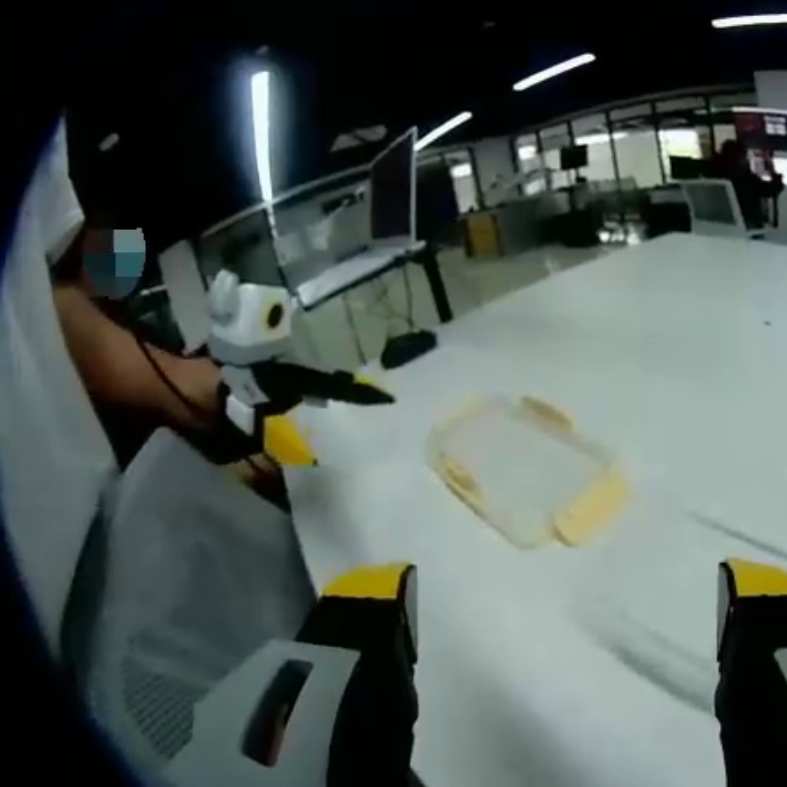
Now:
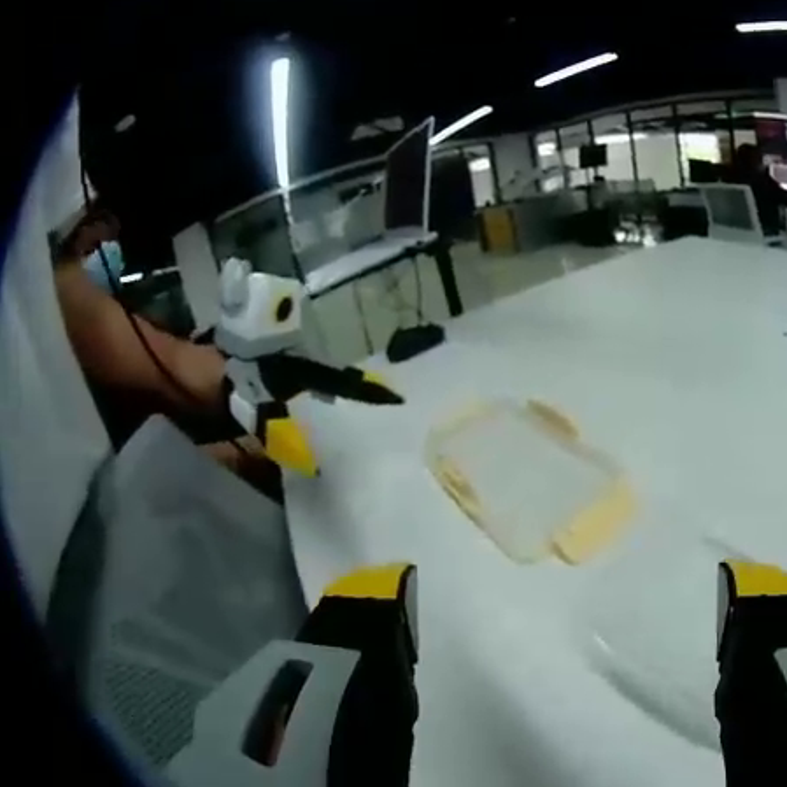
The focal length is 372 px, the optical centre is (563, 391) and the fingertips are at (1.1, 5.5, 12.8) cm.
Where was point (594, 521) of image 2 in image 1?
[590, 506]
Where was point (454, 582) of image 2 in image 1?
[459, 570]
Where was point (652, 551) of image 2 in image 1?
[649, 531]
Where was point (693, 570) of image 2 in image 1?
[687, 548]
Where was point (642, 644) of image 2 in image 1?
[645, 618]
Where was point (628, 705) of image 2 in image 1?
[635, 677]
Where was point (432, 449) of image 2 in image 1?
[434, 447]
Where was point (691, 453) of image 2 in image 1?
[681, 439]
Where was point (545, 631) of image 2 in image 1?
[550, 611]
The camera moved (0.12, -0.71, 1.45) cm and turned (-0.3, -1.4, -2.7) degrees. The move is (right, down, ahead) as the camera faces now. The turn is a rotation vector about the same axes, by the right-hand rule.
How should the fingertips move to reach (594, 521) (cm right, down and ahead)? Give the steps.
Match in image 1: (590, 506)
Lens distortion: too large to triangulate
Estimated depth: about 24.4 cm
Right of the camera: about 2.1 cm
Down from the camera: about 9.0 cm
From the fingertips = (right, down, depth) - fingertips = (2.1, 9.0, 24.4) - (1.1, 5.5, 12.8) = (1.0, 3.5, 11.6) cm
Between the fingers? no
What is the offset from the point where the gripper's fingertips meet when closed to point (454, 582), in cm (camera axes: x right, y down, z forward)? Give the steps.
Match in image 1: (459, 570)
Lens distortion: too large to triangulate
Estimated depth: about 21.3 cm
Right of the camera: about -7.1 cm
Down from the camera: about 12.6 cm
From the fingertips = (right, down, depth) - fingertips = (-7.1, 12.6, 21.3) - (1.1, 5.5, 12.8) = (-8.2, 7.1, 8.5) cm
Between the fingers? no
